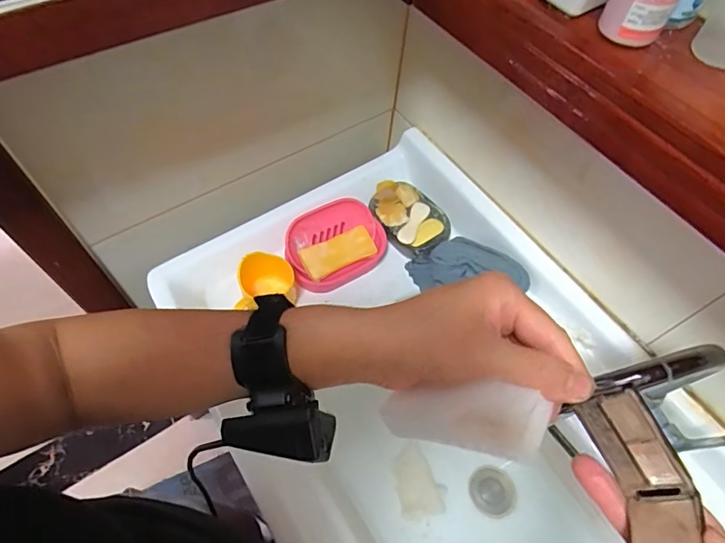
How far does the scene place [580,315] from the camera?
67.3 cm

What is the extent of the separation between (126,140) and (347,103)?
0.373 m

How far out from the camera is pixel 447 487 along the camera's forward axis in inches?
29.16

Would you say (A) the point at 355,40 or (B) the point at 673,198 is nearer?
(B) the point at 673,198

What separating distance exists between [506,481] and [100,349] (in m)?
0.627

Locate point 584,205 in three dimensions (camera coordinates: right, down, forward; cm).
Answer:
(27.7, -8.4, 61.6)

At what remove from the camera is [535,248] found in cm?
70.9

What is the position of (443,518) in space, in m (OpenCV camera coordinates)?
(0.111, 0.343, 0.690)

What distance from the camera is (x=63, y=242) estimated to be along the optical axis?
0.628 m

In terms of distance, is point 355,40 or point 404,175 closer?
point 355,40

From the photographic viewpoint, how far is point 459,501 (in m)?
0.725

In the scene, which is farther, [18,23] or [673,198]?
[673,198]

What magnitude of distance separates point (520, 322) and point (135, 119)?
19.99 inches

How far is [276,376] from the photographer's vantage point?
30.5cm

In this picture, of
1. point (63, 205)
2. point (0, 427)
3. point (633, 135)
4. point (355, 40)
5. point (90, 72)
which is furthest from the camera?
point (355, 40)

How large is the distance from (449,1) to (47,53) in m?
0.359

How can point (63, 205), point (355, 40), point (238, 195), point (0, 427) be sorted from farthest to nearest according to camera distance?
point (238, 195), point (355, 40), point (63, 205), point (0, 427)

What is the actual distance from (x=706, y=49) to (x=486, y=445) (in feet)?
1.141

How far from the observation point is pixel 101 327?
0.306 metres

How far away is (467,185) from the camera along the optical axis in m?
0.780

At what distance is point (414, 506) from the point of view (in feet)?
2.260

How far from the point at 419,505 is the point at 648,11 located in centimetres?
62.7

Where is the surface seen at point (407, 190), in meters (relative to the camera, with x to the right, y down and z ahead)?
(0.073, -0.136, 0.801)
